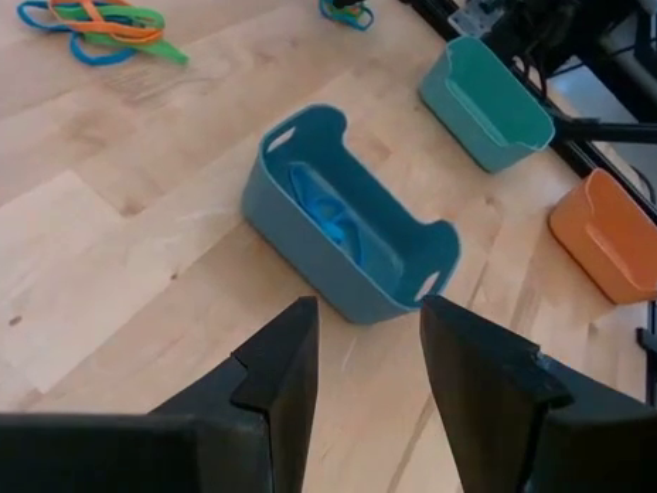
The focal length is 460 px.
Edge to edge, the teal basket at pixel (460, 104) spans 14.1 centimeters.
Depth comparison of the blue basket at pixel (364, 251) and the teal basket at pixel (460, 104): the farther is the teal basket.
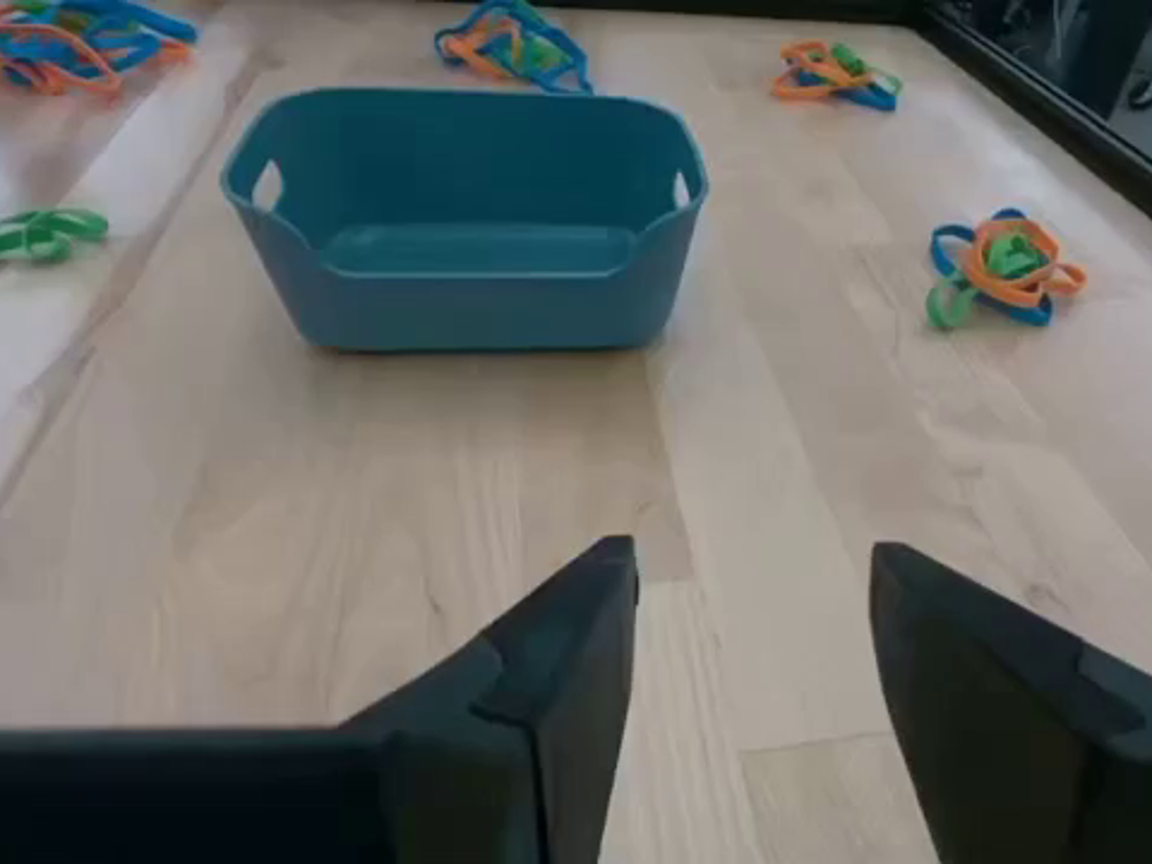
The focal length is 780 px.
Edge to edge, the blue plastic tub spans 13.7 centimeters.
